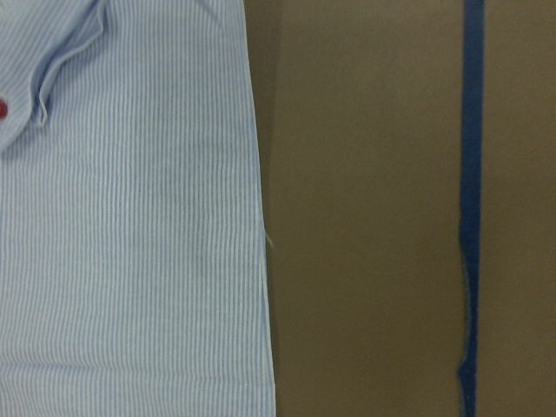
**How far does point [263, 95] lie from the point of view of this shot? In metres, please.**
Approx. 0.216 metres.

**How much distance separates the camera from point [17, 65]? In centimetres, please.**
Approx. 22.1 centimetres.

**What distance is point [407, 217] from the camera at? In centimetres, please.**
Approx. 20.5 centimetres.

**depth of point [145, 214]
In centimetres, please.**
Approx. 22.1 centimetres.

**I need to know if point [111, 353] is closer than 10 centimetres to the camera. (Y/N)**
N.

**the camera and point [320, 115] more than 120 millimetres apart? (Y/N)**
Y.

